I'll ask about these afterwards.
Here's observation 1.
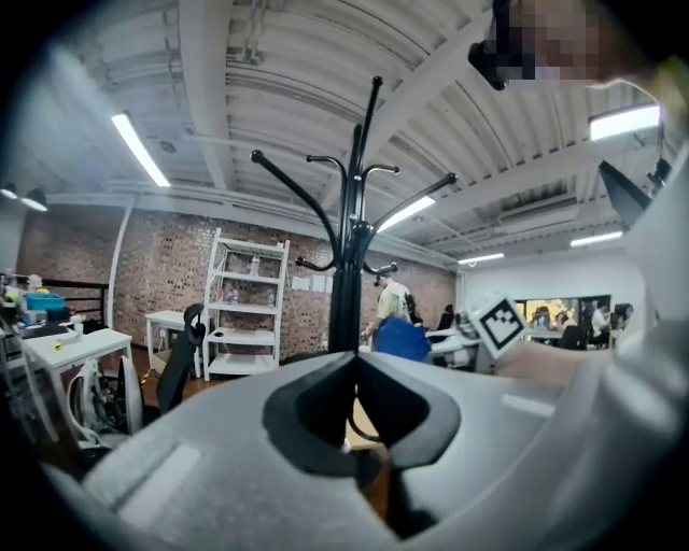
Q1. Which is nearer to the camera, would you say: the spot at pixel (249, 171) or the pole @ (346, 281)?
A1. The pole @ (346, 281).

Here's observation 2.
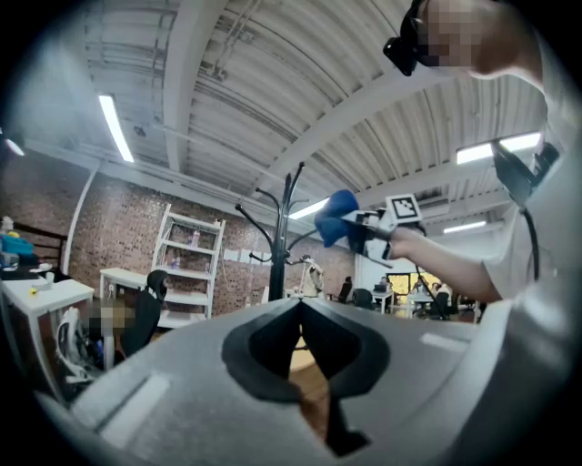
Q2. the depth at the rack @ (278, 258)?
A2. 1.5 ft.

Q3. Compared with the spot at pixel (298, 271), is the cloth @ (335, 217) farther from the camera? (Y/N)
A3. N.

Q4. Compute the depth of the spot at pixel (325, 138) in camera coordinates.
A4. 4.1 ft.

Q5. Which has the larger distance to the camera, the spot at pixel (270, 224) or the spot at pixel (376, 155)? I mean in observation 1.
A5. The spot at pixel (270, 224).

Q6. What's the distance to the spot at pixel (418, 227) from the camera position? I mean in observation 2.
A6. 0.7 ft.

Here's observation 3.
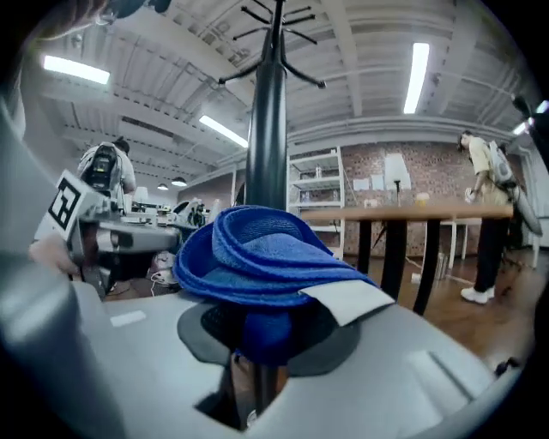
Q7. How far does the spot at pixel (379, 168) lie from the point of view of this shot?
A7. 6.2 ft.

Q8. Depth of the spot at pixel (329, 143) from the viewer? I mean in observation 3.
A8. 7.8 ft.

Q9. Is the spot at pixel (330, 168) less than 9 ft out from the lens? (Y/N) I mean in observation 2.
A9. Y.

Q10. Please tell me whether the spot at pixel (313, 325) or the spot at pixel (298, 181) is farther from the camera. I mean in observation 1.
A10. The spot at pixel (313, 325).

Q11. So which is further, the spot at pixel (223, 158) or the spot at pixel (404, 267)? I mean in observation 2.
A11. The spot at pixel (404, 267).

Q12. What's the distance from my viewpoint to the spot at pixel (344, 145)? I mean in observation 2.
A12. 5.1 ft.

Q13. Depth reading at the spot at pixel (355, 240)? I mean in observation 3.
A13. 6.8 ft.

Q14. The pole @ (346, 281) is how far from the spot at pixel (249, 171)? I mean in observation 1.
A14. 8.6 ft.

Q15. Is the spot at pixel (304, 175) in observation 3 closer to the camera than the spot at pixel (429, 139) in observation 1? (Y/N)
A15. N.

